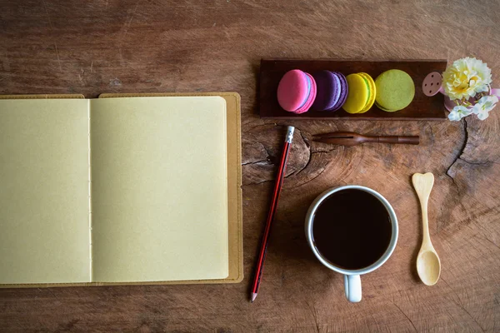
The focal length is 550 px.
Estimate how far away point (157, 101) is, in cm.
58.6
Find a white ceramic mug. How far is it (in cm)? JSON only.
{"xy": [352, 273], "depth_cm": 53.3}
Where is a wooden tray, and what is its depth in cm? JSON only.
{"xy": [349, 67], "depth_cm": 58.8}
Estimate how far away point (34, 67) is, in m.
0.59
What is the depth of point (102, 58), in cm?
59.6
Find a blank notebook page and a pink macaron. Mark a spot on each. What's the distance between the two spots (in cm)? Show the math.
Blank notebook page: pixel (159, 188), depth ≈ 58.3 cm
Pink macaron: pixel (297, 91), depth ≈ 55.5 cm
Difference in the image plane ≈ 17.5 cm
Depth difference = 58.3 - 55.5 = 2.8 cm
Straight-line distance = √(difference in the image plane² + depth difference²) = √(17.5² + 2.8²) = 17.7 cm
